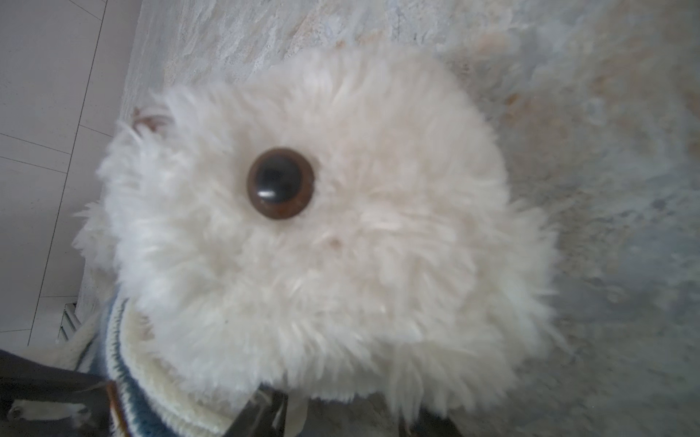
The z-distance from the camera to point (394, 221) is 69 mm.
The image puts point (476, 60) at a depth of 116 mm.
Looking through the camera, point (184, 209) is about 75 mm away.
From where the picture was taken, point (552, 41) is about 100 mm away.
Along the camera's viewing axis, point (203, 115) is 80 mm out.
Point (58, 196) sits 495 mm from the camera.
